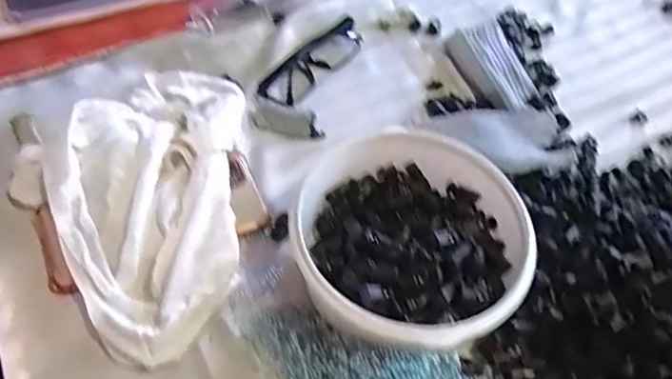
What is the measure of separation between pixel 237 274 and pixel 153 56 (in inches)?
10.95

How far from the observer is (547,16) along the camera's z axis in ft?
2.152

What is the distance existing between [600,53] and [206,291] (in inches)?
19.44

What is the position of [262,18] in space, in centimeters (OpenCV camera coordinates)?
(-7.8, -18.2, 60.4)

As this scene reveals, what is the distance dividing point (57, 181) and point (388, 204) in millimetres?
253

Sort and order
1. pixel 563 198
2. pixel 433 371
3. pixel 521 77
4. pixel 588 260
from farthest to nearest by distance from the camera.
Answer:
pixel 521 77
pixel 563 198
pixel 588 260
pixel 433 371

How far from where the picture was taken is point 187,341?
38.4cm

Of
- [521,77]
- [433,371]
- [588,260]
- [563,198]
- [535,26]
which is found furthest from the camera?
[535,26]

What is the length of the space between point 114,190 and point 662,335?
40.3 centimetres

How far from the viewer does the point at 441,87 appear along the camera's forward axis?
56.8 cm

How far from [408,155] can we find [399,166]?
0.012 metres

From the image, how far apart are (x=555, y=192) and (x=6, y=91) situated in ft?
1.663

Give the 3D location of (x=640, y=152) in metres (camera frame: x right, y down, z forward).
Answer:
(0.289, -0.035, 0.541)

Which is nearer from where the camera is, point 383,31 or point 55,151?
point 55,151

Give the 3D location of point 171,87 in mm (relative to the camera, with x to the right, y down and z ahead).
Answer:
(-153, -96, 531)

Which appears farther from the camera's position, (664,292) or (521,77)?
(521,77)

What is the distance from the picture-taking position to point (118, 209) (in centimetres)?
43.4

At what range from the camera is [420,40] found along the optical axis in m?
0.619

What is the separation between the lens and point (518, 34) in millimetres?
628

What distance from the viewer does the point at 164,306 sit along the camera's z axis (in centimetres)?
38.0

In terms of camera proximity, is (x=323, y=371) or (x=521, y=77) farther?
(x=521, y=77)

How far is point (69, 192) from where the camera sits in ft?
1.392

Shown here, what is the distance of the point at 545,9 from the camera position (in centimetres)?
66.6
